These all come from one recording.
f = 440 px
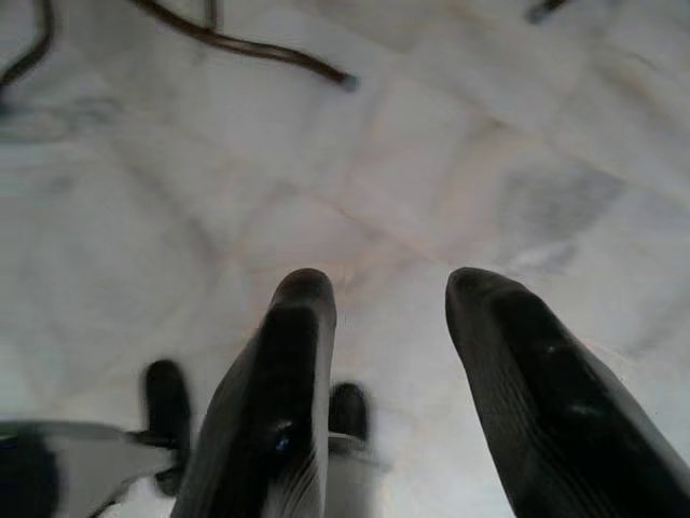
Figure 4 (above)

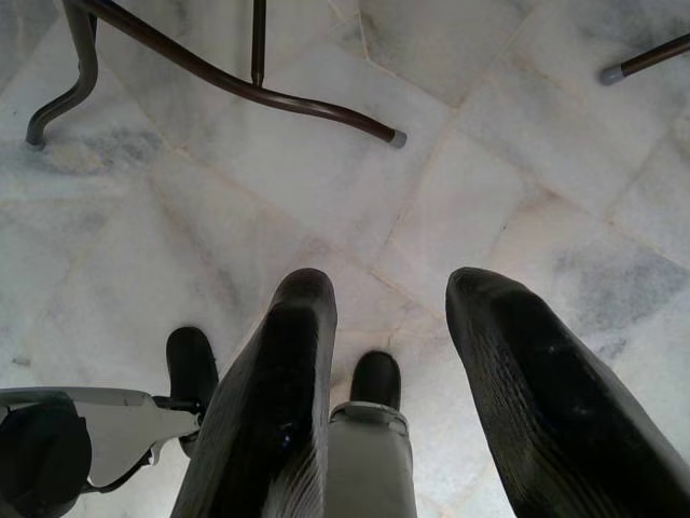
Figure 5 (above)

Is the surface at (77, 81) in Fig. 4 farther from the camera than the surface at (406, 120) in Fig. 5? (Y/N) Y.
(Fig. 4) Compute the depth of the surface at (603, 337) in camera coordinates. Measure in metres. 0.628
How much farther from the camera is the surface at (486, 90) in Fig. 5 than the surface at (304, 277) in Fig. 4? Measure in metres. 0.593
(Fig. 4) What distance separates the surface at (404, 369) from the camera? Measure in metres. 0.636
